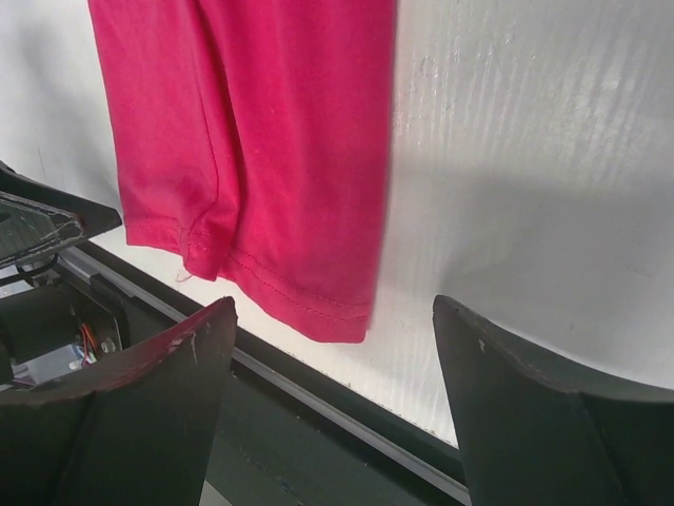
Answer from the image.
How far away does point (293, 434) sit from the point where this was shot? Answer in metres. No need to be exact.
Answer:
0.24
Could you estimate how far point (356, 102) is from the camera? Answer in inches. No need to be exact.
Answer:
6
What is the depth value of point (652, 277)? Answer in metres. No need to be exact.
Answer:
0.11
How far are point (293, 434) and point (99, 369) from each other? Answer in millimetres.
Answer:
175
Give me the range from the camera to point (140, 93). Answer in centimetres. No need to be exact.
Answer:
24
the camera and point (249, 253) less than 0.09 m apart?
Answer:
no
